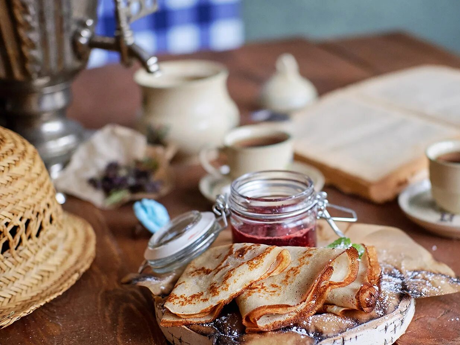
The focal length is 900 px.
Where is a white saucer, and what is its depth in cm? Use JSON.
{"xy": [453, 223], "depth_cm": 89.5}
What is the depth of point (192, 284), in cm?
77.1
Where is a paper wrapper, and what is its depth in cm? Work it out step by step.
Location: (320, 326)
Edges: (158, 319), (446, 266)
Apparent size = sqrt((446 - 158)^2 + (319 - 266)^2) = 293 px
Real size: about 24.6 cm
Depth = focal length * real size / apparent size = 900 * 24.6 / 293 = 75.6 cm
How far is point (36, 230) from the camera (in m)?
0.838
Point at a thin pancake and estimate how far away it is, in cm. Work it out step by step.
Location: (222, 278)
Edges: (167, 309), (282, 248)
Apparent size = sqrt((282 - 167)^2 + (309 - 248)^2) = 130 px
Real size: about 10.9 cm
Depth = focal length * real size / apparent size = 900 * 10.9 / 130 = 75.5 cm
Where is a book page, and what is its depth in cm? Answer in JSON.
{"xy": [454, 96], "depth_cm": 119.7}
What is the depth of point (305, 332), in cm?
72.2
